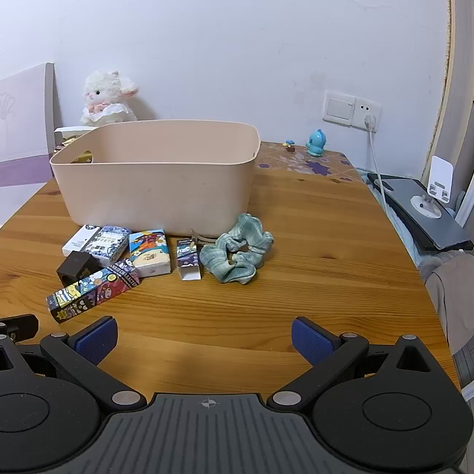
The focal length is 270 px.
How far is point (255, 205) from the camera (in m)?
0.450
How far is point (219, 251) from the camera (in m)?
0.328
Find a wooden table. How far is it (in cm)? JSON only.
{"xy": [301, 284], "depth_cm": 31.7}
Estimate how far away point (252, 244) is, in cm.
32.0
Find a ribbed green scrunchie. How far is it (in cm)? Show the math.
Position in the image: (237, 253)
Edges: (212, 274), (265, 231)
Apparent size = √((265 − 212)² + (274 − 231)²) = 68 px
Actual size ≈ 7.9 cm
Depth = focal length × actual size / apparent size = 270 × 7.9 / 68 = 31.4 cm
